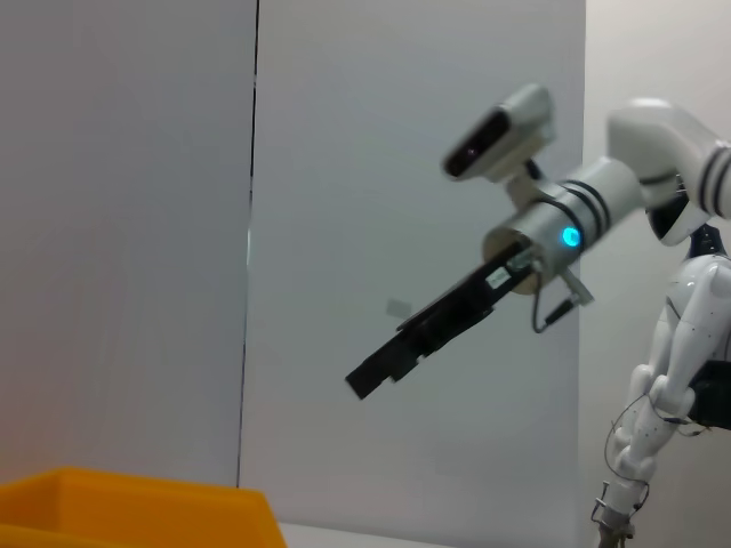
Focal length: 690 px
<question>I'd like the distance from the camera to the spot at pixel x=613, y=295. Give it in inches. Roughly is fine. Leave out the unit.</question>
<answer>100</answer>
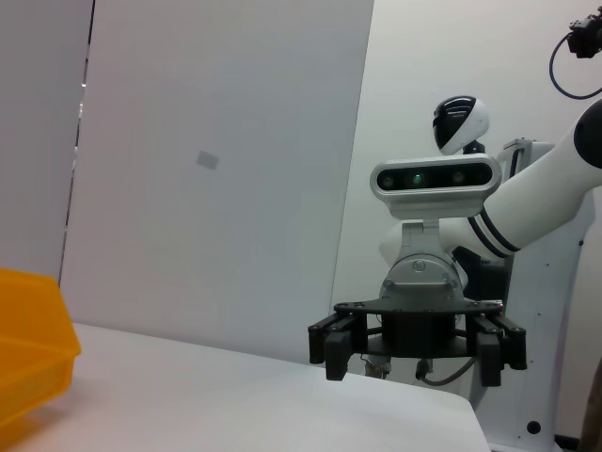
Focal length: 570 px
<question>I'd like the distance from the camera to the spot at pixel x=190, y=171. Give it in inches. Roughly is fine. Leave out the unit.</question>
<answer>33</answer>
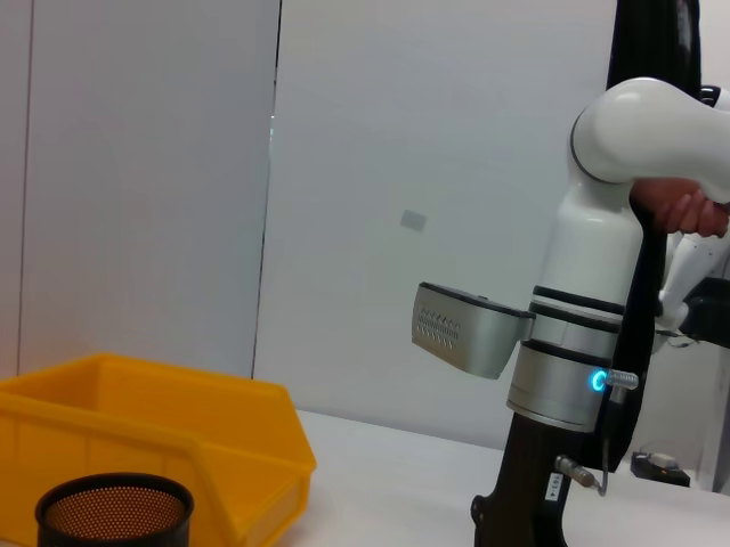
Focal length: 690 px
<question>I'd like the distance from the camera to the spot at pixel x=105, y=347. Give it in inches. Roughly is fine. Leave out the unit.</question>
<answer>25</answer>
